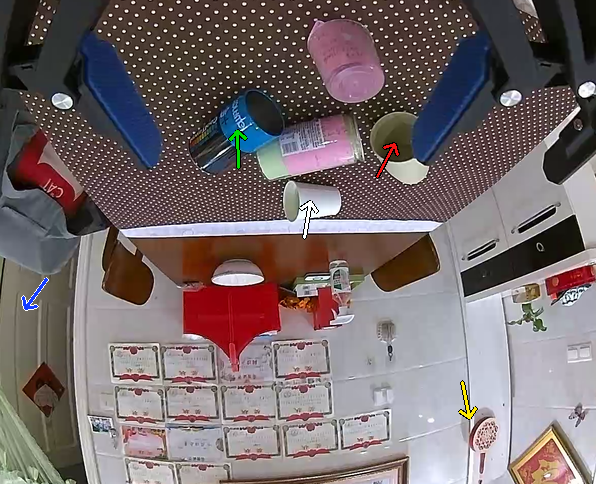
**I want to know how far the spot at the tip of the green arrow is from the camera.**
The spot at the tip of the green arrow sits about 0.33 m away.

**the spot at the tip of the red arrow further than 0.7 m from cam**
no

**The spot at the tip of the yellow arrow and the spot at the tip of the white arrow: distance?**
~1.74 m

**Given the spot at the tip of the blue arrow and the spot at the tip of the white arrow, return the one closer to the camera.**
The spot at the tip of the white arrow is in front.

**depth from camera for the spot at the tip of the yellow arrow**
1.43 m.

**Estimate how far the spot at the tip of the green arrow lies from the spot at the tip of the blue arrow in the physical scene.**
It comes to 2.29 m.

